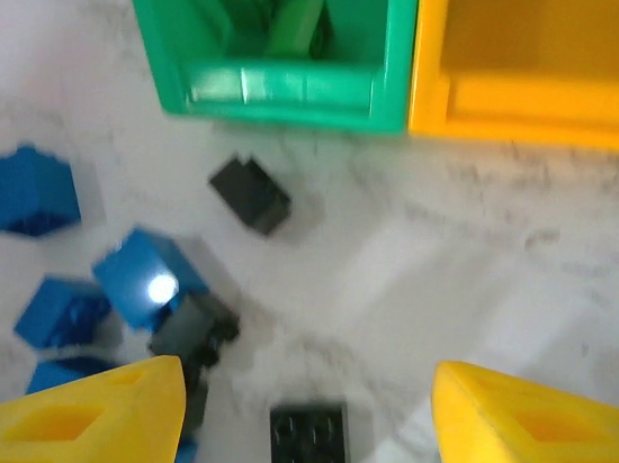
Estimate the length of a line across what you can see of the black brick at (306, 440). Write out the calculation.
Real size: about 3.3 cm
Opposite edges: (270, 441), (346, 439)
Size in the image = sqrt((346 - 270)^2 + (441 - 439)^2) = 76 px
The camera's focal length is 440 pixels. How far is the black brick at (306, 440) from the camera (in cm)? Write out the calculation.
Distance from the camera = focal length * real size / size in the image = 440 * 3.3 / 76 = 19.1 cm
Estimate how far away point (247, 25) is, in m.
0.247
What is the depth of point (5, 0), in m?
0.303
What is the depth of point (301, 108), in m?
0.204
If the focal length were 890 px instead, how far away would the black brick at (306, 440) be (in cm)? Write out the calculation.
Distance from the camera = focal length * real size / size in the image = 890 * 3.3 / 76 = 38.6 cm
